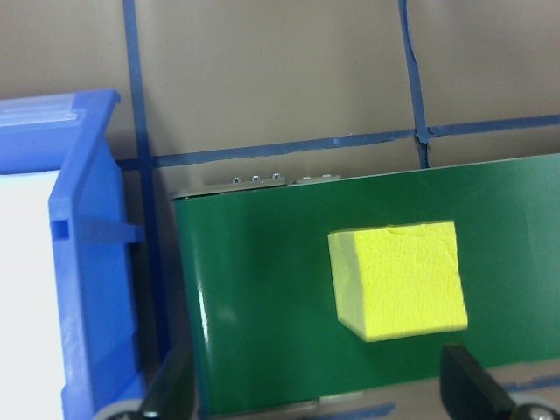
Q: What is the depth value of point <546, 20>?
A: roughly 37.9 centimeters
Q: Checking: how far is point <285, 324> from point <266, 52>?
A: roughly 22.3 centimeters
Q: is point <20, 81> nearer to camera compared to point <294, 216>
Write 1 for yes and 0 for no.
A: 0
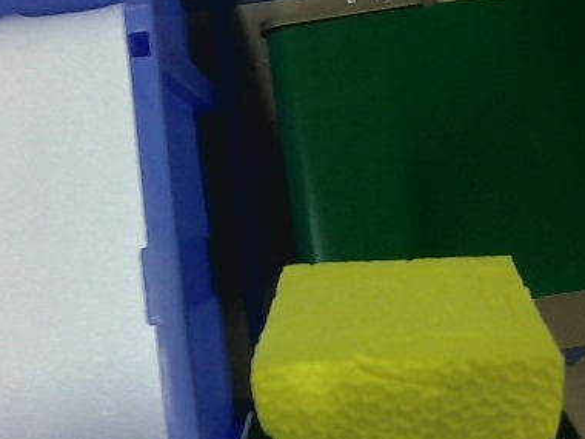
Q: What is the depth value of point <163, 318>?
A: roughly 28.1 centimeters
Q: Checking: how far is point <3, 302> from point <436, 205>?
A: roughly 23.0 centimeters
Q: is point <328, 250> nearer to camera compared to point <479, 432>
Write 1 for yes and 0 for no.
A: 0
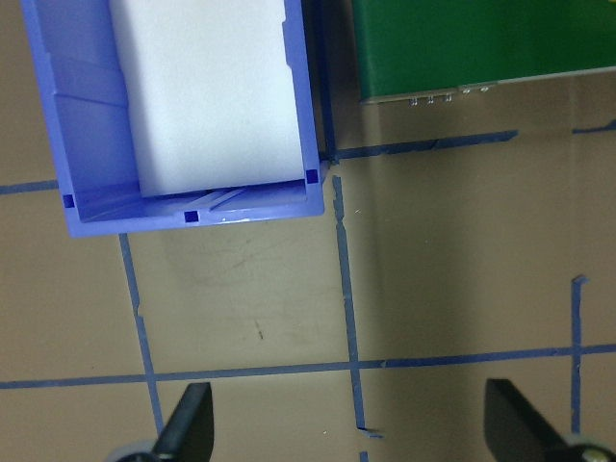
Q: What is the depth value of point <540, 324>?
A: roughly 43.6 centimeters
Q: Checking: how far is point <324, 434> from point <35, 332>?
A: roughly 33.6 centimeters
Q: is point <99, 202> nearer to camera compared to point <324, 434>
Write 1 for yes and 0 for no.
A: 1
